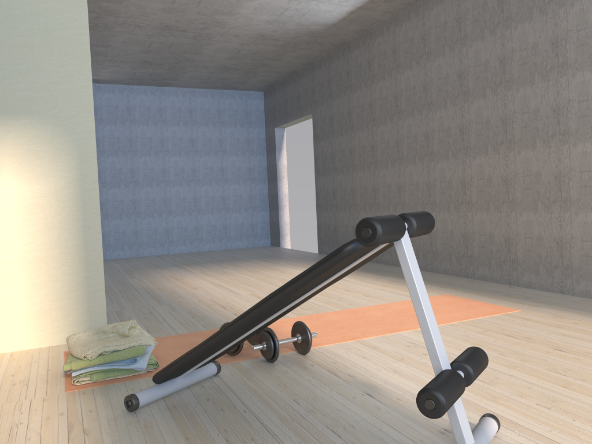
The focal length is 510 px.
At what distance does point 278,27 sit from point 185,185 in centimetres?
365

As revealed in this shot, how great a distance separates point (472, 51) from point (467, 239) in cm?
169

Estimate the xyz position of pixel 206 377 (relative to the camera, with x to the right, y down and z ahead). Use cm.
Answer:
(-41, 71, 233)

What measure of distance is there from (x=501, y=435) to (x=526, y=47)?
132 inches

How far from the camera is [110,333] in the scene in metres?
2.57

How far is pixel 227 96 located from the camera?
8.91 meters

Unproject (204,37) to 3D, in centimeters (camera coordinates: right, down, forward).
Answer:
(-108, -217, 603)

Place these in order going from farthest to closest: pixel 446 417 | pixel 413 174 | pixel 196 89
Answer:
pixel 196 89
pixel 413 174
pixel 446 417

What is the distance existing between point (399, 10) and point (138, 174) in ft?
16.0

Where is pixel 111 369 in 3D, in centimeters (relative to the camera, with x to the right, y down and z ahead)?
(-86, 69, 240)

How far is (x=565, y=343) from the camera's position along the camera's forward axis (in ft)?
8.70

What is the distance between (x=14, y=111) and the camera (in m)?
2.96

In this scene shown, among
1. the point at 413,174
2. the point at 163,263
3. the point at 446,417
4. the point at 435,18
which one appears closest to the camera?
the point at 446,417

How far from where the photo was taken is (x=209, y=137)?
8.79 meters

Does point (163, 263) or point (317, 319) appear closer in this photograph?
point (317, 319)

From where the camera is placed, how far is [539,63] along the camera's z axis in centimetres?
396

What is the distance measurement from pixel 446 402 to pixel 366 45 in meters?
5.45

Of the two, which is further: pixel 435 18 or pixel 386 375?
pixel 435 18

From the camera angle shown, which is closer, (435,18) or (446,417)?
(446,417)

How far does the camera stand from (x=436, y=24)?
4.98m

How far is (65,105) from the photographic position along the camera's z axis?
10.1 ft

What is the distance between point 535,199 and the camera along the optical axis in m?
4.06

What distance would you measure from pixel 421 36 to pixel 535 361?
149 inches
